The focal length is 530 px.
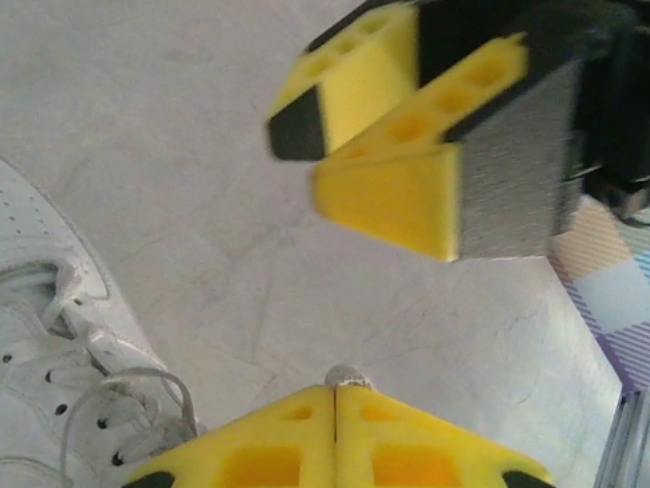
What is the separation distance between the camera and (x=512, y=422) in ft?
1.589

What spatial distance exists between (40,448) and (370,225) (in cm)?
12.9

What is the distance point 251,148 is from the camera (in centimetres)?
40.8

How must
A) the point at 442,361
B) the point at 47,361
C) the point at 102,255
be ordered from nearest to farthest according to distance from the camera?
the point at 47,361 → the point at 102,255 → the point at 442,361

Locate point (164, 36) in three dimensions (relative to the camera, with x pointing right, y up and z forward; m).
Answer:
(-0.123, 0.158, 0.395)

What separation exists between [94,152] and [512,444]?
41.5 centimetres

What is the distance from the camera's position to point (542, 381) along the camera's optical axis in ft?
1.807

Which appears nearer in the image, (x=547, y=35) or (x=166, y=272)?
(x=547, y=35)

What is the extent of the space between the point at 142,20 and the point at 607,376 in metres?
0.659

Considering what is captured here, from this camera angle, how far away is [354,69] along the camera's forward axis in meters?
0.164

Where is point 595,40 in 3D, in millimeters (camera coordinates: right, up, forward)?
(65, 48, 121)

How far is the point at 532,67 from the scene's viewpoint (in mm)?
120

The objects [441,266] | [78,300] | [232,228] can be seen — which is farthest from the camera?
[441,266]

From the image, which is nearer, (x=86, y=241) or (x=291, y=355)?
(x=86, y=241)

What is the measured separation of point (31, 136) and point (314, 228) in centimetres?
20.6

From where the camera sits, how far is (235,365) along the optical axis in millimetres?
322

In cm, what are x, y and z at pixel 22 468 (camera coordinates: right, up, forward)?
(-9.6, -7.1, 17.1)

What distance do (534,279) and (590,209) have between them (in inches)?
6.09

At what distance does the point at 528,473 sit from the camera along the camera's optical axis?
64 millimetres

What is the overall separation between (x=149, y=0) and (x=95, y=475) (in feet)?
1.167

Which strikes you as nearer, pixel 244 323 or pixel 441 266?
pixel 244 323

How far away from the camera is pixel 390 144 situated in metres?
0.126

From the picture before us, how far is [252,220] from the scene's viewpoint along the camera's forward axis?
37.9cm
